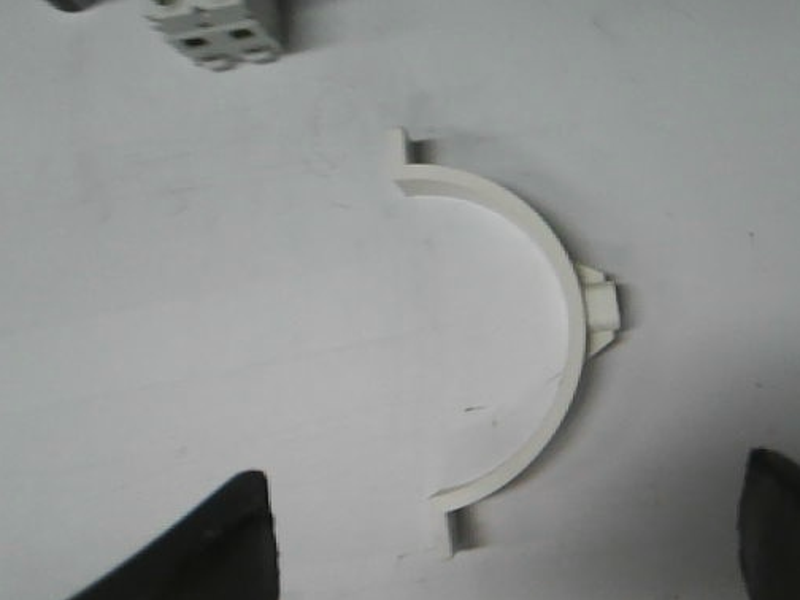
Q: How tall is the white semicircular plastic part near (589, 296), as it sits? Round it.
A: 2 centimetres
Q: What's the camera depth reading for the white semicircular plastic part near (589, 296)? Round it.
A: 27 centimetres
